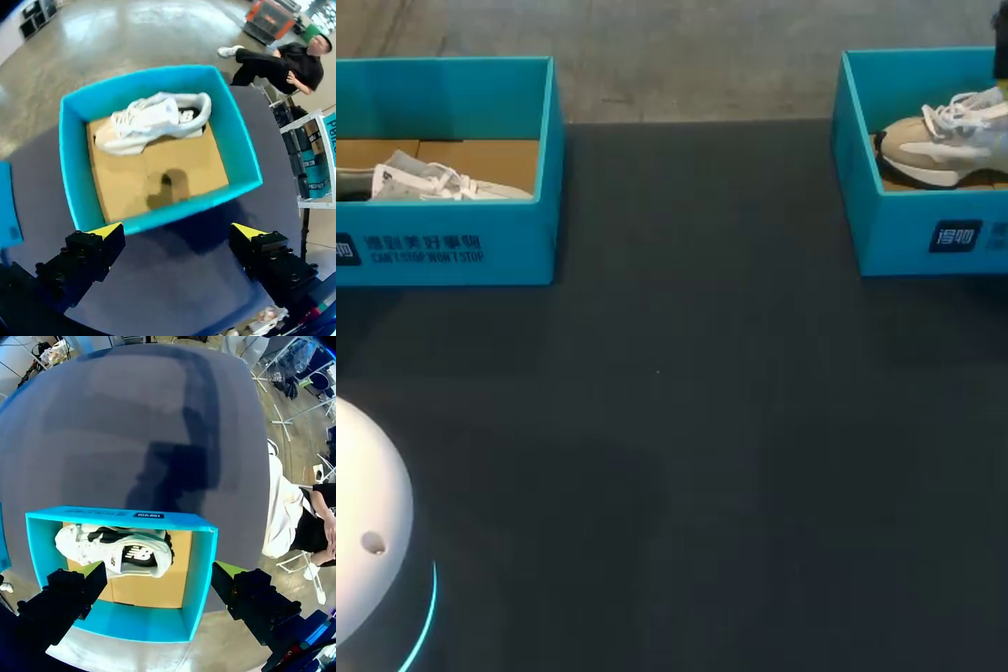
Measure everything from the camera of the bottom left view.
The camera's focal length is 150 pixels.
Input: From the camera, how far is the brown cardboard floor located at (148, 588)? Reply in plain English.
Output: The distance between the lens and the brown cardboard floor located at (148, 588) is 14.2 inches.
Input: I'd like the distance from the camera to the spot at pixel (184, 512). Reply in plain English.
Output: The spot at pixel (184, 512) sits 14.0 inches from the camera.
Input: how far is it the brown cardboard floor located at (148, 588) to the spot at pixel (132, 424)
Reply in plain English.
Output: The actual distance between the brown cardboard floor located at (148, 588) and the spot at pixel (132, 424) is close to 17.6 inches.
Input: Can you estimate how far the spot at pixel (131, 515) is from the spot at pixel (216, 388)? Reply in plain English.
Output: A straight line from the spot at pixel (216, 388) to the spot at pixel (131, 515) would be 17.5 inches long.
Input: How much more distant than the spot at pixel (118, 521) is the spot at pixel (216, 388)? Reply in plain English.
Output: The spot at pixel (216, 388) sits deeper in the scene than the spot at pixel (118, 521), by 4.9 inches.
